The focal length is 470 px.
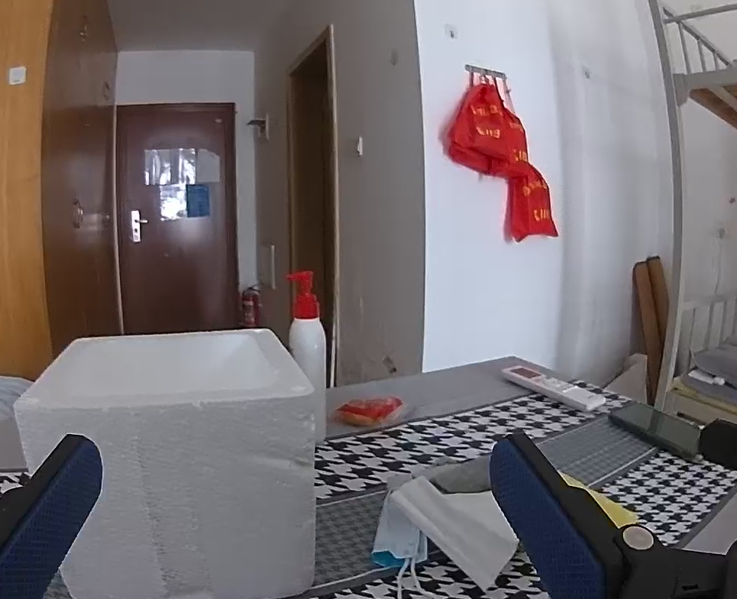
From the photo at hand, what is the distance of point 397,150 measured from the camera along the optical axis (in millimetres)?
1767

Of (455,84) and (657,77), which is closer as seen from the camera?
(455,84)

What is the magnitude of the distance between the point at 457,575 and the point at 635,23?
3010 millimetres

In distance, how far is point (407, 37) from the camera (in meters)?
1.588

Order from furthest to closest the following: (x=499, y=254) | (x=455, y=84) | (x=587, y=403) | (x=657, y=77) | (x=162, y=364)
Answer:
(x=657, y=77) > (x=499, y=254) > (x=455, y=84) > (x=587, y=403) > (x=162, y=364)

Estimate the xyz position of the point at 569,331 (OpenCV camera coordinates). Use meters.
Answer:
(0.945, 0.145, 2.059)

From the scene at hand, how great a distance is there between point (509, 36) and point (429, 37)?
42.1cm

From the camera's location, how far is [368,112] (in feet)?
6.362

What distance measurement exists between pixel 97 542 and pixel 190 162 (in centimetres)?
391.9

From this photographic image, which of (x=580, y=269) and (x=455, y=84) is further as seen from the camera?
(x=580, y=269)

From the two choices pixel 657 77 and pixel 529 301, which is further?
pixel 657 77

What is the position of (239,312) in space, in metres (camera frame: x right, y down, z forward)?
(-1.126, 0.112, 4.010)

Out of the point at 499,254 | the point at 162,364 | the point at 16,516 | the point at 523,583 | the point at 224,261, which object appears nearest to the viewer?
the point at 16,516

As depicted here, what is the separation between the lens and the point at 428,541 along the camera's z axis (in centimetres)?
35.8

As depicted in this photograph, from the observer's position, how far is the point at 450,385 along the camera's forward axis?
0.744 metres

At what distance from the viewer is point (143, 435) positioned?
231 millimetres

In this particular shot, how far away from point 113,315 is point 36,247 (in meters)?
2.081

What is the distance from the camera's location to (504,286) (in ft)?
6.014

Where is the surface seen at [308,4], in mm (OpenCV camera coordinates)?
(-306, -1812, 2472)

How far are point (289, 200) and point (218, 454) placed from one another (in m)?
2.920

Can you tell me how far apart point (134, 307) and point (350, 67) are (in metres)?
2.738

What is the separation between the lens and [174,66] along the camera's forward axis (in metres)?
3.479

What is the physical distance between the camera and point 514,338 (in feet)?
6.236
